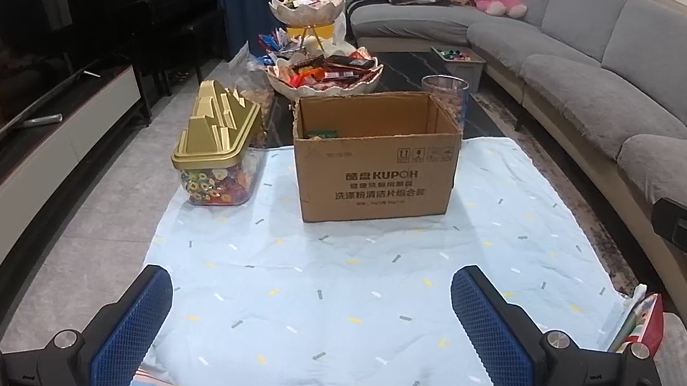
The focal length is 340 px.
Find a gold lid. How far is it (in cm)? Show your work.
Location: (215, 138)
Edge pixels: (188, 121), (247, 145)
Apparent size = sqrt((247 - 188)^2 + (145 - 121)^2) = 64 px
Physical size ≈ 10.5 cm
Depth = focal length * physical size / apparent size = 340 * 10.5 / 64 = 55.8 cm
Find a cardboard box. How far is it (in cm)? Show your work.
Location: (391, 161)
Edge pixels: (295, 160), (458, 151)
Apparent size = sqrt((458 - 295)^2 + (160 - 151)^2) = 163 px
Physical size ≈ 23.0 cm
Depth = focal length * physical size / apparent size = 340 * 23.0 / 163 = 48.0 cm
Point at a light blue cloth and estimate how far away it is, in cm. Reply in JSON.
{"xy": [295, 326], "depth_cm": 38.5}
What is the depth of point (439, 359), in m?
0.325
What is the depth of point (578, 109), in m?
0.910
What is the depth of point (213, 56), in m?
2.448
